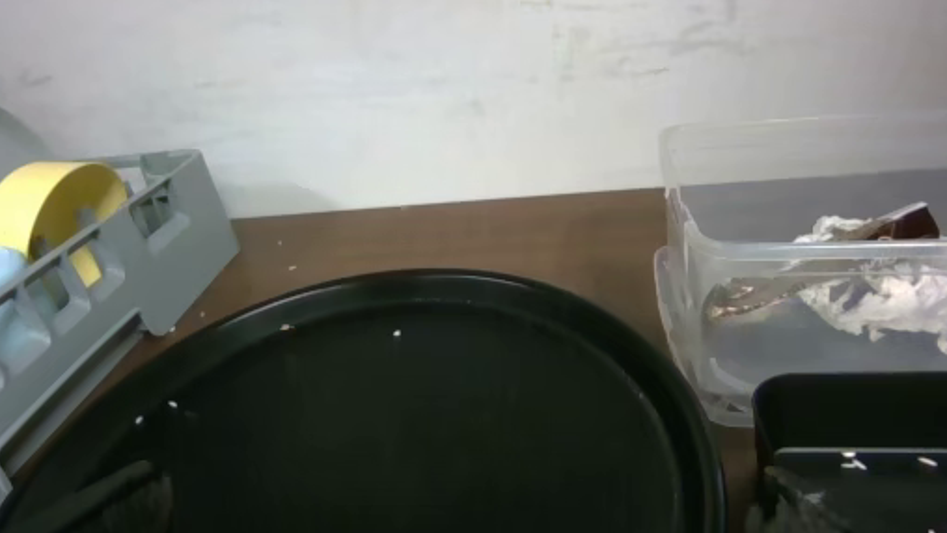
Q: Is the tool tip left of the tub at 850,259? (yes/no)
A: yes
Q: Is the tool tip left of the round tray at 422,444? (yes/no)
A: no
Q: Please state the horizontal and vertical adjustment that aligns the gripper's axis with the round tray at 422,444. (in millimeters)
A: Move the gripper 19 millimeters left and 152 millimeters down.
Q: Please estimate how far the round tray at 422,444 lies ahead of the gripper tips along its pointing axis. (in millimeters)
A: The round tray at 422,444: 191 millimeters.
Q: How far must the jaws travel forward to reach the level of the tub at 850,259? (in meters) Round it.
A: That'd be 0.17 meters.
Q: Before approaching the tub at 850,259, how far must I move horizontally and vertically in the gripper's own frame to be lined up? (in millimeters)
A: To center the tub at 850,259 on the tool axis, the gripper moves 172 millimeters right and 32 millimeters down.
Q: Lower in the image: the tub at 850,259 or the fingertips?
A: The fingertips are lower in the image.
